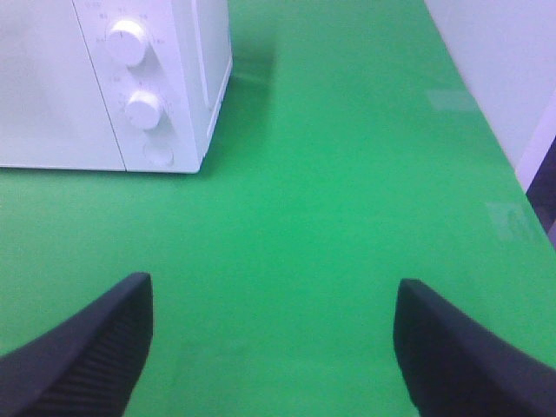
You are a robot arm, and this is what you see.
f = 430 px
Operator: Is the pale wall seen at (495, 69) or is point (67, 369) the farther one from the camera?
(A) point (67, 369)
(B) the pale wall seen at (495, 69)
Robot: B
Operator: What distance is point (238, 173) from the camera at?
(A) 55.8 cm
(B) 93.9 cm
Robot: A
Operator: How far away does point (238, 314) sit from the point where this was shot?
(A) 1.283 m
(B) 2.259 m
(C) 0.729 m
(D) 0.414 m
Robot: D
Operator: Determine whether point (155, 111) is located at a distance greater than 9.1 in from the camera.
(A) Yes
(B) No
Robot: A
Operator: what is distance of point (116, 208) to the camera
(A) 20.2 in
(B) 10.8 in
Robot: A
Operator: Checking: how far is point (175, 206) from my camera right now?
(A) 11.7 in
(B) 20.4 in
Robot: B
